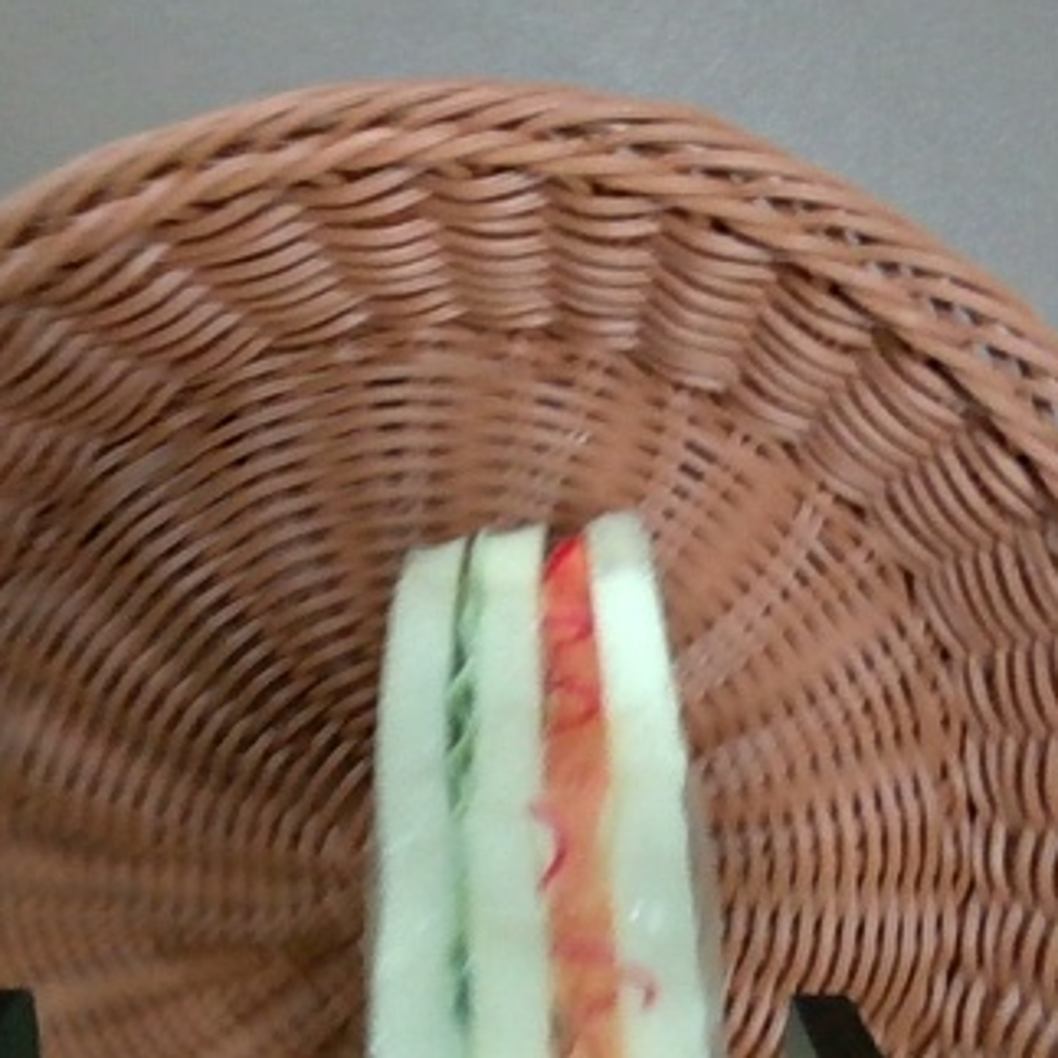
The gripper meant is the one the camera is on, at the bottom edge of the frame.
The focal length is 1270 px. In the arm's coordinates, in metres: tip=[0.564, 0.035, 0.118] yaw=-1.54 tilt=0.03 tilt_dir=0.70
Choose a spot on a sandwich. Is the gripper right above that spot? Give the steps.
Sandwich: pixel (542, 951)
Spot straight below the gripper: (441, 914)
Error right in the picture ≈ 0.016 m
Error up in the picture ≈ -0.003 m
Picture right, in the arm's axes = (cos(yaw), sin(yaw)) = (cos(-1.54), sin(-1.54)) = (0.031, -1.000)
Picture up, in the arm's axes = (-sin(yaw), cos(yaw)) = (1.000, 0.031)
Move = error right · picture right + error up · picture up = 0.016 · (0.031, -1.000) + (-0.003) · (1.000, 0.031) = (-0.003, -0.016) m
Target = tip + move = (0.564, 0.035) + (-0.003, -0.016) = (0.561, 0.019) m
Distance to move = √((-0.003)² + (-0.016)²) = 0.016 m
Lined up (within 0.02 m)? 0.016 < 0.02, so yes
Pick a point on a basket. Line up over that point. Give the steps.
Basket: pixel (119, 460)
Spot straight below the gripper: (441, 914)
Error right in the picture ≈ -0.067 m
Error up in the picture ≈ 0.069 m
Picture right, in the arm's axes = (cos(yaw), sin(yaw)) = (cos(-1.54), sin(-1.54)) = (0.031, -1.000)
Picture up, in the arm's axes = (-sin(yaw), cos(yaw)) = (1.000, 0.031)
Move = error right · picture right + error up · picture up = -0.067 · (0.031, -1.000) + 0.069 · (1.000, 0.031) = (0.067, 0.069) m
Target = tip + move = (0.564, 0.035) + (0.067, 0.069) = (0.631, 0.104) m
Distance to move = √(0.067² + 0.069²) = 0.096 m
Already lined up (within 0.02 m)? 0.096 ≥ 0.02, so no
